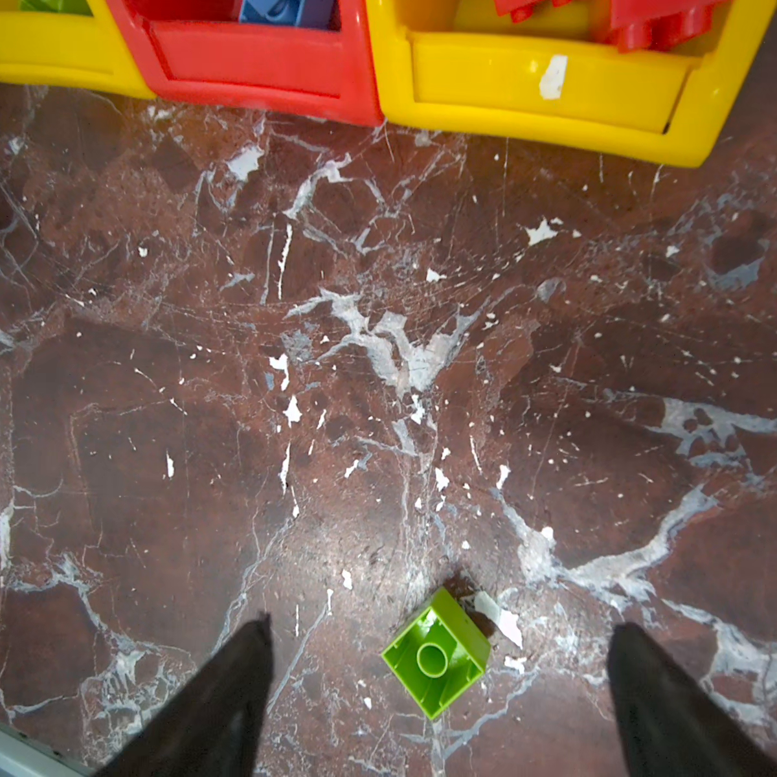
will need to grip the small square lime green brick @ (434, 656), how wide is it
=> about 3.7 cm
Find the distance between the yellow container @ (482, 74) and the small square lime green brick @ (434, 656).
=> about 21.0 cm
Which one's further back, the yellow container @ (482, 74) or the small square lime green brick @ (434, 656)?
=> the small square lime green brick
